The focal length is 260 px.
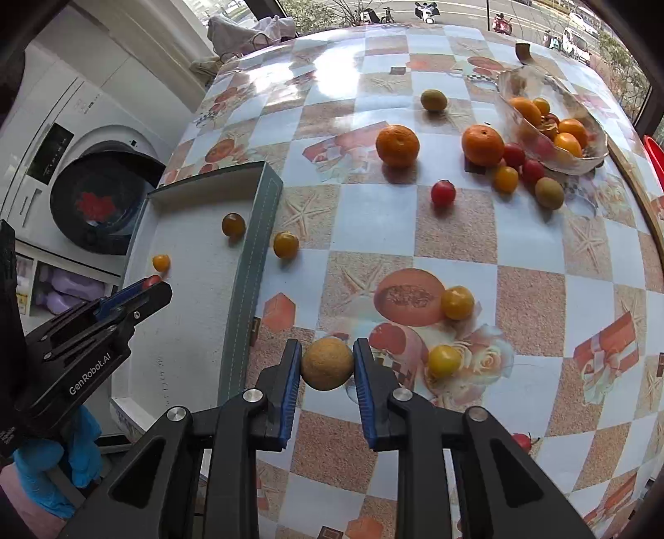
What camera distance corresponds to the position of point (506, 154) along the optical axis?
0.507ft

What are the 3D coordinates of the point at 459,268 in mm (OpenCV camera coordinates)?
(96, -11, 165)

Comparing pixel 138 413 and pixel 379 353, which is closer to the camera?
pixel 379 353

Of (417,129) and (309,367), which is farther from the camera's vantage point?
(417,129)

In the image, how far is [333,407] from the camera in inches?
6.77

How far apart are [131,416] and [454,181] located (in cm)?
41.9

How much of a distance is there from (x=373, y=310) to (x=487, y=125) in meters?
0.217

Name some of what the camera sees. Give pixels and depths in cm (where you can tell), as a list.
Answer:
- round tan fruit (327, 364): 10.8 cm
- mandarin (397, 145): 17.4 cm
- checked tablecloth (374, 224): 19.5 cm
- green fruit (434, 100): 18.4 cm
- glass dish (515, 83)
- blue glove (33, 466)

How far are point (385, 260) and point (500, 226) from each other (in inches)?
3.85

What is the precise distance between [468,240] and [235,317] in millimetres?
184

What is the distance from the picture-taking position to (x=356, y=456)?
0.157 meters

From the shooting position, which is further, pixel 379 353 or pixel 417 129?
pixel 417 129

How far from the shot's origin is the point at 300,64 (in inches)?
11.61

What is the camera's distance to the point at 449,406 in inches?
5.73

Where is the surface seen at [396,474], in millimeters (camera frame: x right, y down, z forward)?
(52, 141, 143)

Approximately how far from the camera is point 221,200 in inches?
10.07

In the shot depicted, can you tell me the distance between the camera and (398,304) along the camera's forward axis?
175 mm

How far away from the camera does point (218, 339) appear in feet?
0.700
